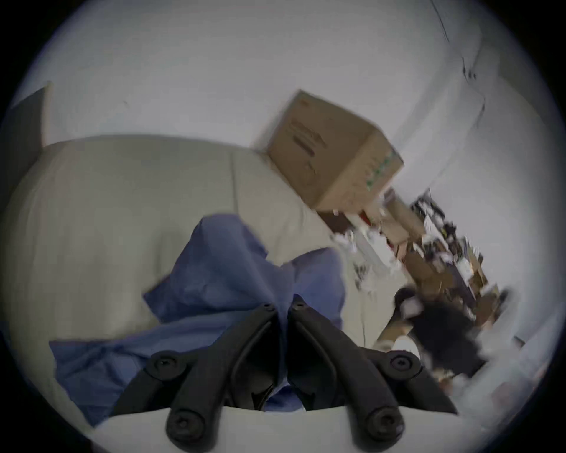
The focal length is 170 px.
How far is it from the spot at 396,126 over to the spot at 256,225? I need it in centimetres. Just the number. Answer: 174.2
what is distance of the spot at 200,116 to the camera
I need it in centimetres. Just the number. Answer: 69.0
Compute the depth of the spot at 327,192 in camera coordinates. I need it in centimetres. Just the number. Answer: 72.7
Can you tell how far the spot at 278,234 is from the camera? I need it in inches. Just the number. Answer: 21.9
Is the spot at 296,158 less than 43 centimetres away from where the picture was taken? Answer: nope
